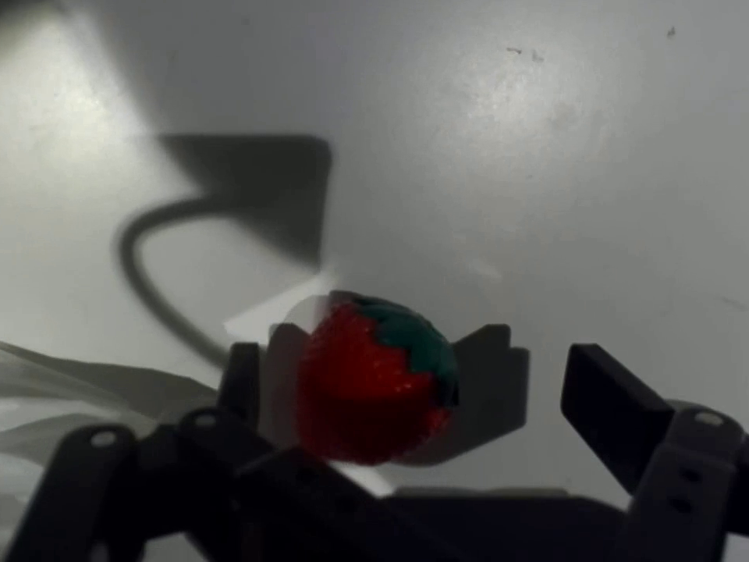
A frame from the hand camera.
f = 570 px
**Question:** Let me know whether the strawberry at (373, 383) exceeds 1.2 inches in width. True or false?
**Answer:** True

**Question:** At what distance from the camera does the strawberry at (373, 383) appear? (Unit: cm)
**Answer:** Approx. 14.9 centimetres

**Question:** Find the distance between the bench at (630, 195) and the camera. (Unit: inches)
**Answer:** Approx. 7.0 inches

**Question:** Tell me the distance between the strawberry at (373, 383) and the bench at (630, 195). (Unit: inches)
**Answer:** Approx. 4.1 inches

